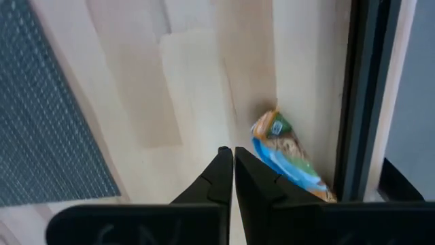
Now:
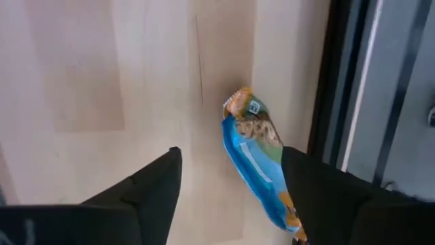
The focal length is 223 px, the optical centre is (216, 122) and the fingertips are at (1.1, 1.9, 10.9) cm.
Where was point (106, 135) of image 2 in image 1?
[171, 148]
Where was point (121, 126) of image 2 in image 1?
[179, 142]
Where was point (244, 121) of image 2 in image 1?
[268, 140]
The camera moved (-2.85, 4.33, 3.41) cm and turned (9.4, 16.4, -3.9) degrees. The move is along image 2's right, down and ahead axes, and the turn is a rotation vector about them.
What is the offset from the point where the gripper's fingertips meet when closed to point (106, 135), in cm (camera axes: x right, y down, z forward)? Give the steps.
Same point in image 1: (171, 148)
Lens distortion: small
With the camera's turn undone = (171, 148) rotated by (-9.4, -16.4, 3.9) degrees = (92, 186)
Shift in y = 186 − 135 = 51 px
Pixels from centre = 186 − 122 = 64 px
Depth = (focal length × move down − pixels from centre × move ahead) / shift = (223 × 4.33 − 64 × 3.41) / 51 = (965.59 − 218.24) / 51 = 747.35 / 51 = 14.7 cm
Right of the camera = (x − centre x) × depth / focal length = (106 − 216) × 14.7 / 223 = -7.3 cm
Down from the camera = (y − centre y) × depth / focal length = (135 − 122) × 14.7 / 223 = 0.9 cm
From the fingertips = (right, down, depth) − fingertips = (-7.3, 0.9, 14.7) − (1.1, 1.9, 10.9) = (-8.4, -1.0, 3.8) cm
Between the fingers? no
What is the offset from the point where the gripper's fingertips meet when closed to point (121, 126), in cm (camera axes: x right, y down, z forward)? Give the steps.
Same point in image 1: (179, 142)
Lens distortion: small
With the camera's turn undone = (179, 142) rotated by (-9.4, -16.4, 3.9) degrees = (103, 179)
Shift in y = 179 − 126 = 53 px
Pixels from centre = 179 − 122 = 57 px
Depth = (focal length × move down − pixels from centre × move ahead) / shift = (223 × 4.33 − 57 × 3.41) / 53 = (965.59 − 194.37) / 53 = 771.22 / 53 = 14.6 cm
Right of the camera = (x − centre x) × depth / focal length = (121 − 216) × 14.6 / 223 = -6.2 cm
Down from the camera = (y − centre y) × depth / focal length = (126 − 122) × 14.6 / 223 = 0.3 cm
From the fingertips = (right, down, depth) − fingertips = (-6.2, 0.3, 14.6) − (1.1, 1.9, 10.9) = (-7.3, -1.6, 3.7) cm
Between the fingers? no
